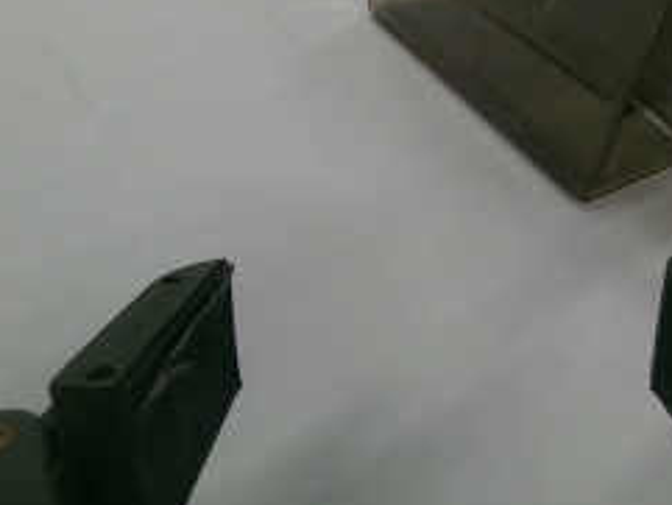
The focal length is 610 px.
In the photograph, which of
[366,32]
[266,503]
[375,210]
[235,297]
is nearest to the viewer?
[266,503]

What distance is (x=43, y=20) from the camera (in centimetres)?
23.2

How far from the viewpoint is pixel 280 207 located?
176 millimetres

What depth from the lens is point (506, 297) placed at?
0.520 ft

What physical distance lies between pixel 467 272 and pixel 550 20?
0.252 feet

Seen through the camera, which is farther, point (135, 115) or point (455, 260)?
point (135, 115)

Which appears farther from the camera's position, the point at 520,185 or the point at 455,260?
the point at 520,185

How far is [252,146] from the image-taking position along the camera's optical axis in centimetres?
19.3

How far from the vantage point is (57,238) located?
164 mm

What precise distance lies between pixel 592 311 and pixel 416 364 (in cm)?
5.2

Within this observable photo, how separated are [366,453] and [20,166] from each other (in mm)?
129

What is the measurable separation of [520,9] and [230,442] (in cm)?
14.6

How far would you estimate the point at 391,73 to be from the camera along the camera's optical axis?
0.223 meters

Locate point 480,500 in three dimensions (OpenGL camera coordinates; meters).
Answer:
(0.030, -0.052, -0.123)

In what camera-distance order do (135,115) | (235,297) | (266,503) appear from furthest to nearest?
(135,115)
(235,297)
(266,503)

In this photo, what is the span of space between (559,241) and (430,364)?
0.059m

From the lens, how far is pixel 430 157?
7.62 inches

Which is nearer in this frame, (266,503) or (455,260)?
(266,503)

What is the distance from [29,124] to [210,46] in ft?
0.226

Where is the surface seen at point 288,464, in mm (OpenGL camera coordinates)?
(-10, -44, -128)

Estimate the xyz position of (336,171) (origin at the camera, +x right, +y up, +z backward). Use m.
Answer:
(0.000, 0.025, -0.187)

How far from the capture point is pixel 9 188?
0.576ft

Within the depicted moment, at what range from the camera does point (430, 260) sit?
0.543 ft
